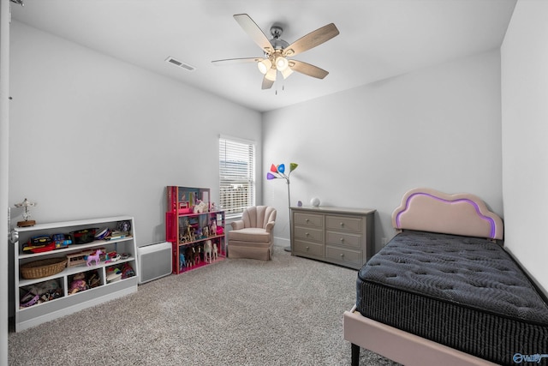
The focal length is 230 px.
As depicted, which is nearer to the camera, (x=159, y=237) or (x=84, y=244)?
(x=84, y=244)

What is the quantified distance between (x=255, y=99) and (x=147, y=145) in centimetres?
207

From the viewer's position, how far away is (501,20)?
221 cm

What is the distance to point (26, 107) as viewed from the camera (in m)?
2.29

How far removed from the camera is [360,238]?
131 inches

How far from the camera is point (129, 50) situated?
274 cm

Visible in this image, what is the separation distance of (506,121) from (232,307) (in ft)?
11.1

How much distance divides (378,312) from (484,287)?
2.10 feet

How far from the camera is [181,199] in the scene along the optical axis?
137 inches

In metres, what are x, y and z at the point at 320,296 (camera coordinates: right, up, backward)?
(0.51, -1.24, -2.54)

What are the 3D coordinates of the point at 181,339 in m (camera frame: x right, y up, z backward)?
(-0.74, -1.25, -1.85)

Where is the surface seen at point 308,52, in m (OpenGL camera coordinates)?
(0.42, 1.56, -2.78)

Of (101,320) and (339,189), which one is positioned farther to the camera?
(339,189)

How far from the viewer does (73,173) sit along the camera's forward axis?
2.57 meters

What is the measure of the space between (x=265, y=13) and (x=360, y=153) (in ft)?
8.13

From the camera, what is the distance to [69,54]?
256cm

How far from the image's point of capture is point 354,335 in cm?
151

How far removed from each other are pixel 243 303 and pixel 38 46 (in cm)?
337

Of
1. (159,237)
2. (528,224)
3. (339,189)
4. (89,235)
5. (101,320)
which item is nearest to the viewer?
(528,224)

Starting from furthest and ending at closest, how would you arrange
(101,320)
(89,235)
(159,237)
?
(159,237) > (89,235) > (101,320)

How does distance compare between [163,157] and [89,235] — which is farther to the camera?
[163,157]

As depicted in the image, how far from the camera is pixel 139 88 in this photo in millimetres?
3135

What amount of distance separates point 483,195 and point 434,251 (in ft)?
4.43
